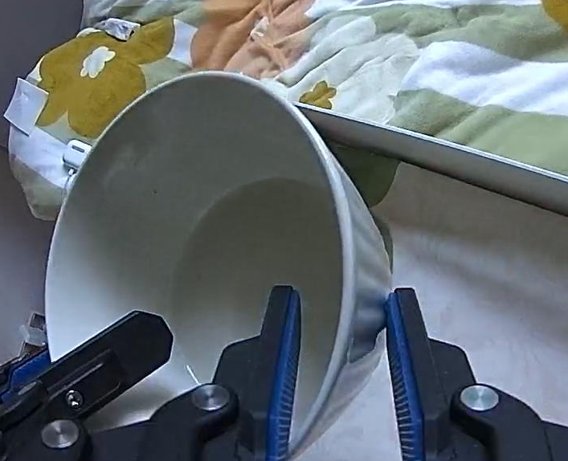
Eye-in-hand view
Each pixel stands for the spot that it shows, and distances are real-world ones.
The vector from the point at <472, 61> to the point at <100, 189> has a length of 43.1 cm.
Of the point at <18, 152> and the point at <100, 189>, the one sitting further away is the point at <18, 152>.
The vector from the point at <90, 417> to the point at <160, 108> has a length of 10.0 cm.
The distance from the point at <194, 87> to the point at <18, 152> is 82.9 cm.
From the viewpoint of this photo, the point at <194, 87> is 14.2 cm away.
The camera is separated from the point at <90, 417> by 14.1 cm.
Given the point at <160, 108> and the point at <238, 51>, the farther one from the lens is the point at <238, 51>.
The scene depth at the point at <472, 61> is 46.6 cm.
